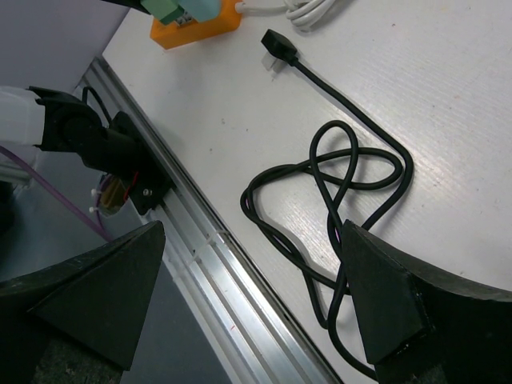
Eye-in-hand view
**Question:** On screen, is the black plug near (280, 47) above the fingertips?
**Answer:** yes

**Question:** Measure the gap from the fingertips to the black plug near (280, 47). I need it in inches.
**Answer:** 10.7 inches

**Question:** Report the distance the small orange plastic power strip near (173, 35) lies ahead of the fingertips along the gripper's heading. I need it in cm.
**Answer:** 40.4 centimeters

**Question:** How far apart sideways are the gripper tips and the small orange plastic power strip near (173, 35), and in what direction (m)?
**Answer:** 0.134 meters to the left

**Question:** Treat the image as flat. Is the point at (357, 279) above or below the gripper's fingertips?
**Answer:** below

